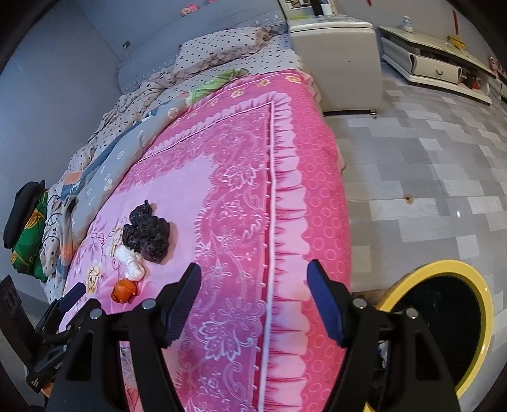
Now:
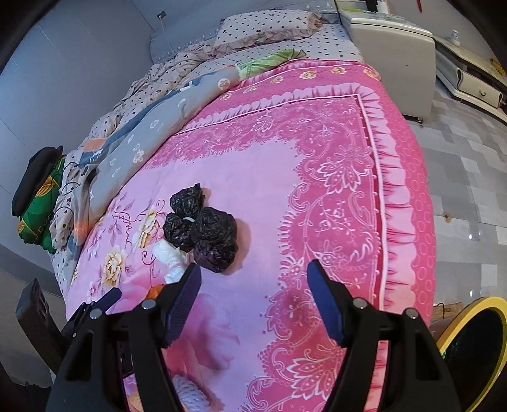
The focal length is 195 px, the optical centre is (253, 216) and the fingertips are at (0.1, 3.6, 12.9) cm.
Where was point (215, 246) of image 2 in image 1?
[150, 240]
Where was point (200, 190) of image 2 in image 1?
[147, 205]
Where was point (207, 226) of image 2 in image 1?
[144, 227]
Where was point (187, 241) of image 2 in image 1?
[137, 243]
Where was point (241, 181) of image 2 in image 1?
[175, 193]
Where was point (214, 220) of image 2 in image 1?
[148, 222]
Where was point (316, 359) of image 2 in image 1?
[219, 321]
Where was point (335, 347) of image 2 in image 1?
[233, 311]
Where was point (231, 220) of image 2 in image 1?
[161, 222]
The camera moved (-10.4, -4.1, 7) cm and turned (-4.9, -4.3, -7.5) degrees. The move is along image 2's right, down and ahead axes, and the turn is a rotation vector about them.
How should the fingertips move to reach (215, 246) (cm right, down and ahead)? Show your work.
Same point in image 1: (150, 240)
Lens distortion: too large to triangulate
Depth by eye ≈ 23.2 cm
Right of the camera = (x - centre x) × depth / focal length = (215 - 253) × 23.2 / 195 = -4.5 cm
Down from the camera = (y - centre y) × depth / focal length = (246 - 216) × 23.2 / 195 = 3.6 cm
Offset = (right, down, depth) - fingertips = (-4.5, 3.6, 23.2) - (0.1, 3.6, 12.9) = (-4.6, 0.0, 10.3) cm
If I closed now, would that point be between the fingertips? no
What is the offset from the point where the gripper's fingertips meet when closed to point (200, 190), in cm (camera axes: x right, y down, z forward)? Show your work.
Same point in image 1: (147, 205)
Lens distortion: too large to triangulate
Depth by eye ≈ 32.7 cm
Right of the camera ≈ -9.1 cm
Down from the camera ≈ -4.4 cm
Offset = (right, down, depth) - fingertips = (-9.1, -4.4, 32.7) - (0.1, 3.6, 12.9) = (-9.2, -8.0, 19.8) cm
If I closed now, would that point be between the fingertips? no
